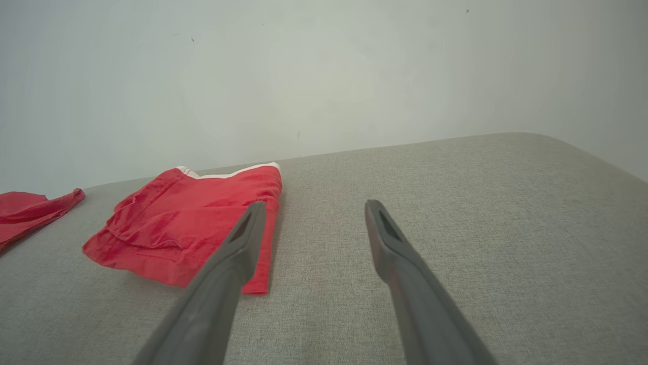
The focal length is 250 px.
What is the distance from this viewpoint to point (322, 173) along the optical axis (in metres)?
0.381

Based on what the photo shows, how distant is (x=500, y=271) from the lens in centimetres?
19.5

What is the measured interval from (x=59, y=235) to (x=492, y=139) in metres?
0.692

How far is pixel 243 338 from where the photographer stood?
182mm

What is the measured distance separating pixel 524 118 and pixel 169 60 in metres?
0.830

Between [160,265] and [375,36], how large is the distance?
1.812 feet

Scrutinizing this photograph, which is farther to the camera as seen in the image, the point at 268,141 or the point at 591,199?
the point at 268,141

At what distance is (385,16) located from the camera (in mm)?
488

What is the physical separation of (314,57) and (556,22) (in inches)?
19.19

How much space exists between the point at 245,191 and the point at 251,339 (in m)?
0.147

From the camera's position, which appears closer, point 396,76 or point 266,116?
point 396,76

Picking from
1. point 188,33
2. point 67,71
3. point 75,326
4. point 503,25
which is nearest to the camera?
point 75,326

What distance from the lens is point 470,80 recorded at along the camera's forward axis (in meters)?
0.529

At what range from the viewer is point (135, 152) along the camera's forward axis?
27.05 inches

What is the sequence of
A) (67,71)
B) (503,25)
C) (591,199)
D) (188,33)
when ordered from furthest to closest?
1. (67,71)
2. (188,33)
3. (503,25)
4. (591,199)

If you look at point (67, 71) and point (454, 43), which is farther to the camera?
point (67, 71)

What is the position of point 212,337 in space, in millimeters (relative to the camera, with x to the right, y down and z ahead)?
(-28, 34, 61)

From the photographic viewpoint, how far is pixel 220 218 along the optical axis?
221 millimetres

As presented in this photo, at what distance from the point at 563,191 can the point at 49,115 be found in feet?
3.718

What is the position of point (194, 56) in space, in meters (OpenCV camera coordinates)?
(-0.296, -0.331, 0.554)

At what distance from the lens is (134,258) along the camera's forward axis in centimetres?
20.3

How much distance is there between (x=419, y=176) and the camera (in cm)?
32.8

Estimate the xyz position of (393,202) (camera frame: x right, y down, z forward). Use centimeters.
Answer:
(7.9, 0.1, 28.7)
